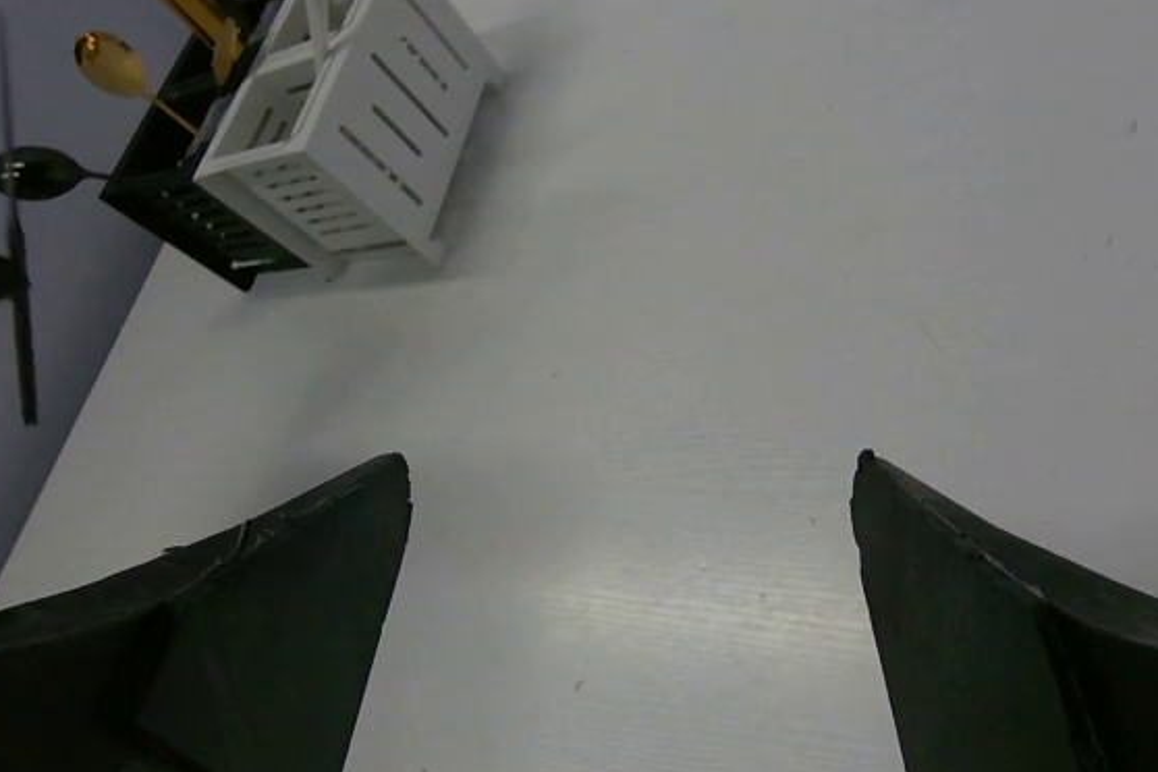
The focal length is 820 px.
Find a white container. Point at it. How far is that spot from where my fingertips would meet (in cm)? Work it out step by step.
Where the fingertips would meet: pixel (627, 478), depth: about 14.9 cm
White container: pixel (337, 162), depth: about 49.8 cm
Ahead = object depth - fingertip depth = 49.8 - 14.9 = 34.9 cm
Right of the fingertips: about -19.1 cm
Down from the fingertips: about -15.0 cm
Distance = sqrt(ahead^2 + right^2 + down^2) = sqrt(34.9^2 + (-19.1)^2 + (-15.0)^2) = 42.5 cm
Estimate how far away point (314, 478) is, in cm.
53.8
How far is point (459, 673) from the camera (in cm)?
42.5
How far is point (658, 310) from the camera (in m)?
0.477
